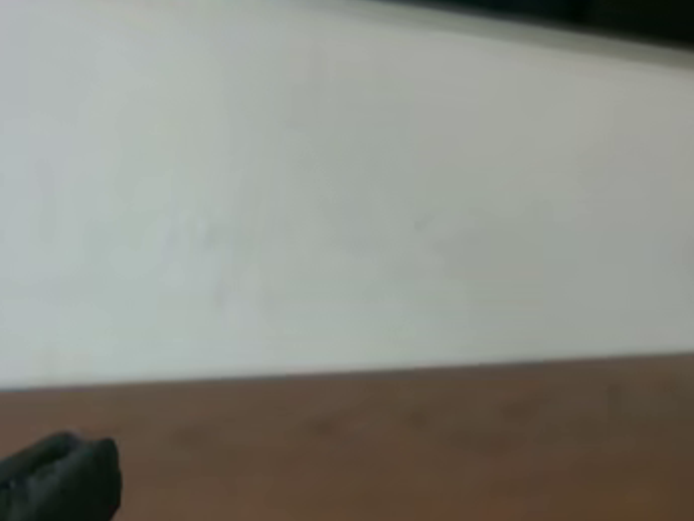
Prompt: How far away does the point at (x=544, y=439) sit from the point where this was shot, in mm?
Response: 598 millimetres

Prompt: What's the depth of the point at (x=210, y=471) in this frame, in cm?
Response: 52 centimetres

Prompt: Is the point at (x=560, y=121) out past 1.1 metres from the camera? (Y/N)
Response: N

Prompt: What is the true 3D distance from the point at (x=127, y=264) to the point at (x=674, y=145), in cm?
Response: 61 centimetres

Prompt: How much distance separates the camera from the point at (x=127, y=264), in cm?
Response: 61 centimetres

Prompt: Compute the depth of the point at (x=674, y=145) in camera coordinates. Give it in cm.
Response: 73 centimetres

